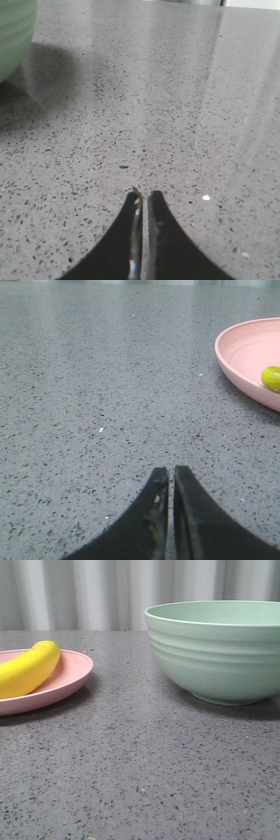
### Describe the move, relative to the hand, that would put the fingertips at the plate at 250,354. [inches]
3.4 inches right; 0.8 inches up; 8.5 inches forward

